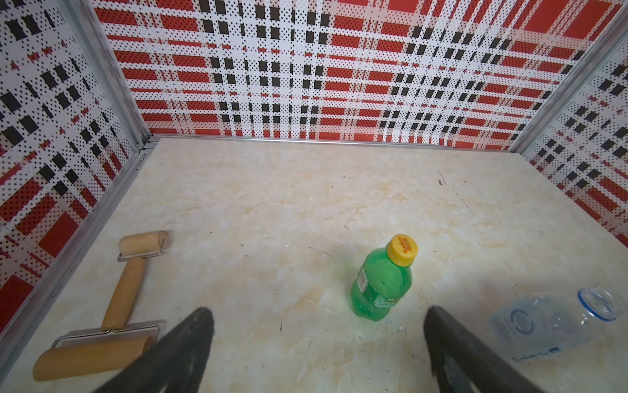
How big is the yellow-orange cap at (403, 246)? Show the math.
Physical span ≈ 3.3 cm
Edge pixels: (393, 263), (410, 237)
Apparent span = √((410 - 393)² + (263 - 237)²) = 31 px
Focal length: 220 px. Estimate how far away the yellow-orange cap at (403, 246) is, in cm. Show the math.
Depth = focal length × physical span / apparent span = 220 × 3.3 / 31 = 23.4 cm
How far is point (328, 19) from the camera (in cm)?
48.7
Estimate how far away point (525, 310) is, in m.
0.282
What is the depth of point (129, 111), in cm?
53.6
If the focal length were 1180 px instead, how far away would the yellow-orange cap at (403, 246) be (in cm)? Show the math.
Depth = focal length × physical span / apparent span = 1180 × 3.3 / 31 = 125.6 cm
